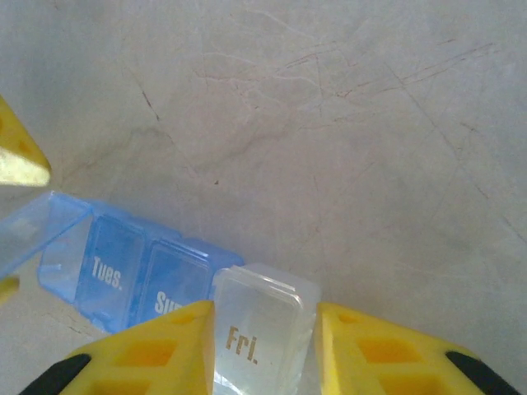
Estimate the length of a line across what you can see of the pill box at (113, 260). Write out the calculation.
True size ≈ 4.4 cm
Endpoints: (91, 320), (131, 216)
Apparent size = √((131 - 91)² + (320 - 216)²) = 111 px
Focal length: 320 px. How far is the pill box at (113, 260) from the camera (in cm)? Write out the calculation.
Distance from the camera = focal length × true size / apparent size = 320 × 4.4 / 111 = 12.7 cm
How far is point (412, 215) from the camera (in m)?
0.092
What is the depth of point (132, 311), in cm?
12.1
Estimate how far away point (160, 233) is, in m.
0.124
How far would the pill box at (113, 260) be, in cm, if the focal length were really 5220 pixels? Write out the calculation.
Distance from the camera = focal length × true size / apparent size = 5220 × 4.4 / 111 = 206.9 cm
